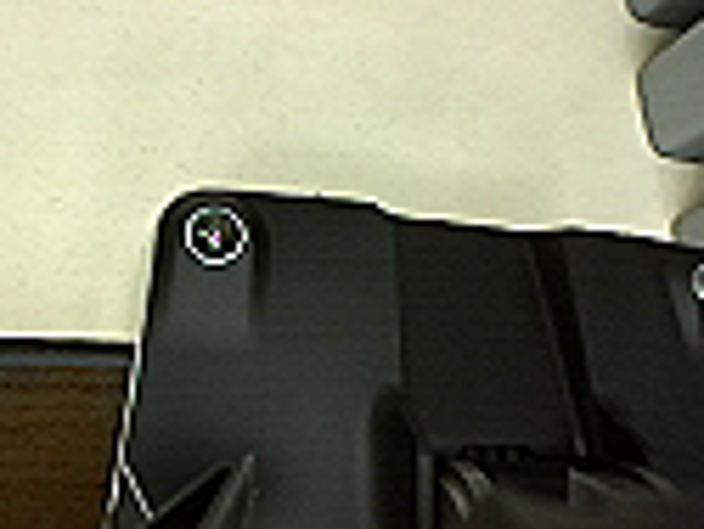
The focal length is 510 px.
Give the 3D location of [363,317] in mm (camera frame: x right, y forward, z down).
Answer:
(10, 462, 48)

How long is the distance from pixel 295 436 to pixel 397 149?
1.893 ft

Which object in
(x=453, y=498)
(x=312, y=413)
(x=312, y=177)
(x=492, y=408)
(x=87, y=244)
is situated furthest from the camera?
(x=312, y=177)

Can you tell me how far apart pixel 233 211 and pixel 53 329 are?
0.37 metres

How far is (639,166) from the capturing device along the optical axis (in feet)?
3.21

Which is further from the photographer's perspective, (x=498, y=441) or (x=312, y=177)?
(x=312, y=177)

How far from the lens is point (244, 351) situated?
0.43 metres

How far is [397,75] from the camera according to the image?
2.952 feet

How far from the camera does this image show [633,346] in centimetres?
52.9

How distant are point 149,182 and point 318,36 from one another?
0.39m

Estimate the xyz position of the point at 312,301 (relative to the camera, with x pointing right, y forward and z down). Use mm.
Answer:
(-36, 457, 33)

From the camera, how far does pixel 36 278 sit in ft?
2.20

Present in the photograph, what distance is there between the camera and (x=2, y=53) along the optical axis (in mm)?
740

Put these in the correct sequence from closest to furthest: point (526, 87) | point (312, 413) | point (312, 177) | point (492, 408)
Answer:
point (312, 413) → point (492, 408) → point (312, 177) → point (526, 87)

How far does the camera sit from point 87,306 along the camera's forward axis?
0.67 metres

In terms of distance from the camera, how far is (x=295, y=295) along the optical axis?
45.5cm

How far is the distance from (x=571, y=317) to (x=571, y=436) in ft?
0.38

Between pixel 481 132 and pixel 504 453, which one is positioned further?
pixel 481 132

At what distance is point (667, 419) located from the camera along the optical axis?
0.51m

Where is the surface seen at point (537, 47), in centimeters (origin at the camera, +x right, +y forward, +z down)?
(35.1, 98.7, -41.2)

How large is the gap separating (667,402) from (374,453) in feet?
1.01

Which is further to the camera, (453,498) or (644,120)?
(644,120)

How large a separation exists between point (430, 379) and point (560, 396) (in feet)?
0.45
